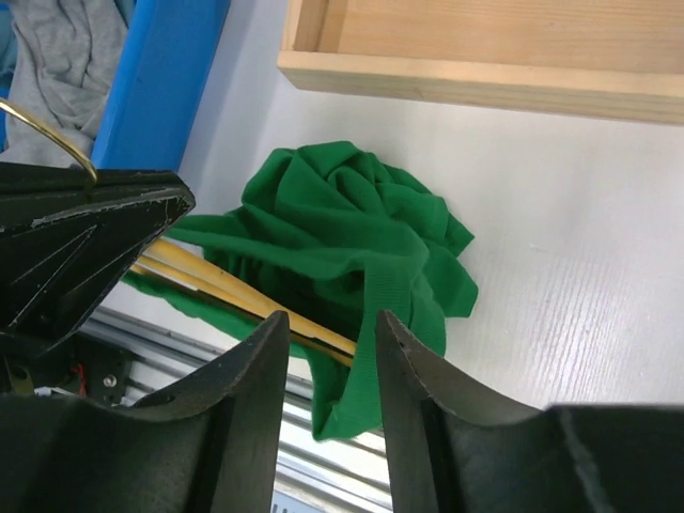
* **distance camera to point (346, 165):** 360mm.
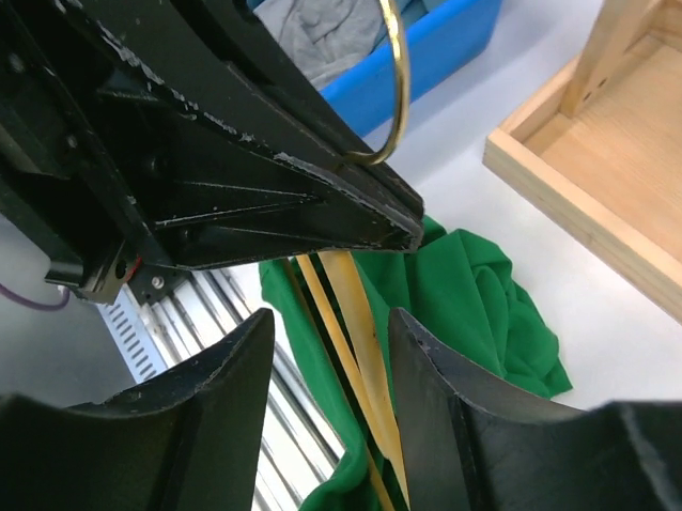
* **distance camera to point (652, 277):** 344mm.
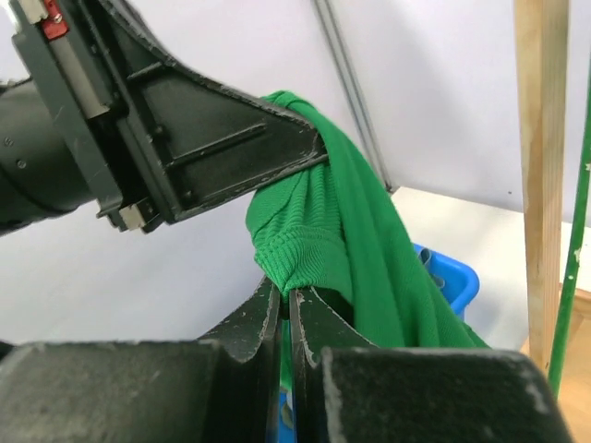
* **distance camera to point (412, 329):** 164mm.
